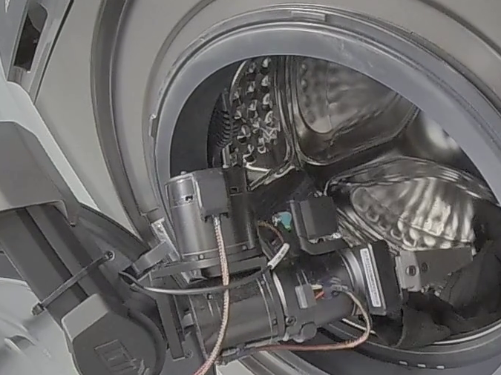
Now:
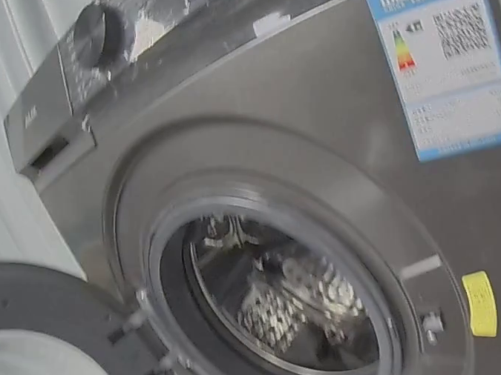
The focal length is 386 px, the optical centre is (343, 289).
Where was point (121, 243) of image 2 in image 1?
[124, 150]
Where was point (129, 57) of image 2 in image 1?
out of view
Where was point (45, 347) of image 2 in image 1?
[27, 294]
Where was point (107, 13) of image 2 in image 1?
out of view
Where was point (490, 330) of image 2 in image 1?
out of view
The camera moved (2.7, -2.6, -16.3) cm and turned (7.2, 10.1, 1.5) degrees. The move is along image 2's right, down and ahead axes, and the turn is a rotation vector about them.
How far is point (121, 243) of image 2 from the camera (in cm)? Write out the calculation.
In image 1: (124, 150)
Lens distortion: too large to triangulate
Depth by eye ≈ 44.9 cm
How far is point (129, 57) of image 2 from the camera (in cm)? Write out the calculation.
In image 1: out of view, so can't triangulate
Depth by eye ≈ 26.6 cm
